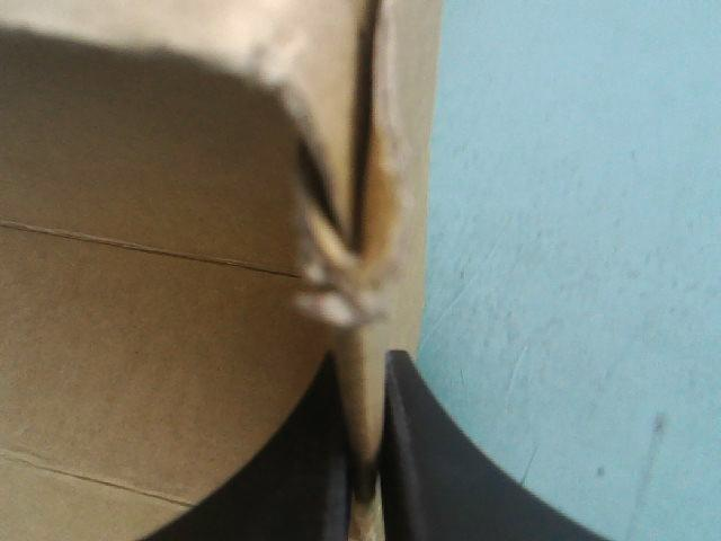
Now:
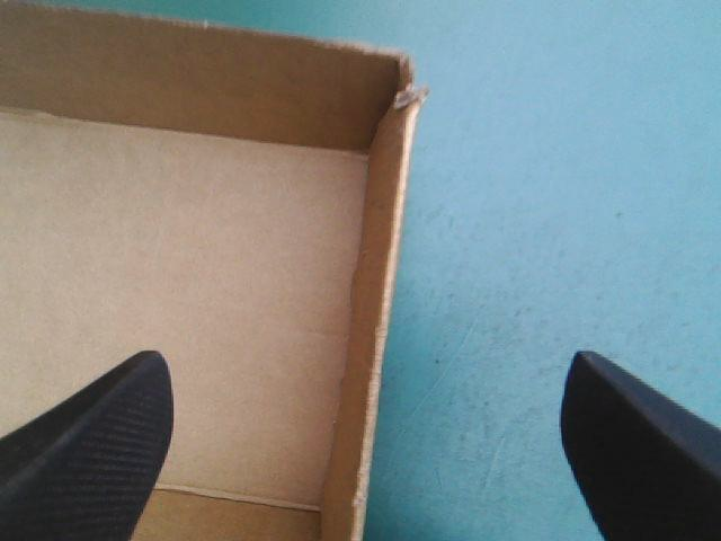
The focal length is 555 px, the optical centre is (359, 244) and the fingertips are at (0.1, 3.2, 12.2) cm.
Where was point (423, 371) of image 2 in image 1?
[448, 283]
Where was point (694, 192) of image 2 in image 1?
[700, 137]
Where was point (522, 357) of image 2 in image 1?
[543, 274]
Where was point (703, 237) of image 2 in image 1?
[711, 174]
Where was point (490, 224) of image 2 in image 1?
[513, 158]
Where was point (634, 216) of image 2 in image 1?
[648, 155]
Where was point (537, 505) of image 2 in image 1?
[561, 408]
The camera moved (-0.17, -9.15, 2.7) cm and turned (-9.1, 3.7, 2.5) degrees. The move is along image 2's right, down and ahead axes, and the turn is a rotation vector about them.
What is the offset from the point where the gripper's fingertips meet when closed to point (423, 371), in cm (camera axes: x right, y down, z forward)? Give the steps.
Same point in image 1: (448, 283)
Lens distortion: small
With the camera's turn undone = (448, 283) rotated by (9.1, -3.7, -2.5) degrees = (411, 192)
Parallax in y = 192 - 371 = -179 px
Pixels from centre = 192 - 244 = -52 px
Depth = (focal length * move down - pixels from centre * move ahead) / parallax = (555 * (-9.15) - (-52) * 2.7) / (-179) = (-5078.25 - (-140.4)) / (-179) = -4937.85 / (-179) = 27.6 cm
Right of the camera = (x - centre x) * depth / focal length = (423 - 359) * 27.6 / 555 = 3.2 cm
Down from the camera = (y - centre y) * depth / focal length = (371 - 244) * 27.6 / 555 = 6.3 cm
From the fingertips = (right, down, depth) - fingertips = (3.2, 6.3, 27.6) - (0.1, 3.2, 12.2) = (3.1, 3.1, 15.4) cm
Between the fingers? no
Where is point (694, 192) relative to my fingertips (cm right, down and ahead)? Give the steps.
Same point in image 1: (700, 137)
Lens distortion: small
With the camera's turn undone = (700, 137) rotated by (9.1, -3.7, -2.5) degrees = (660, 33)
Parallax in y = 33 - 192 = -159 px
Pixels from centre = 33 - 244 = -211 px
Depth = (focal length * move down - pixels from centre * move ahead) / parallax = (555 * (-9.15) - (-211) * 2.7) / (-159) = (-5078.25 - (-569.7)) / (-159) = -4508.55 / (-159) = 28.4 cm
Right of the camera: about 16.9 cm
Down from the camera: about -2.6 cm
From the fingertips = (right, down, depth) - fingertips = (16.9, -2.6, 28.4) - (0.1, 3.2, 12.2) = (16.8, -5.8, 16.2) cm
Between the fingers? no
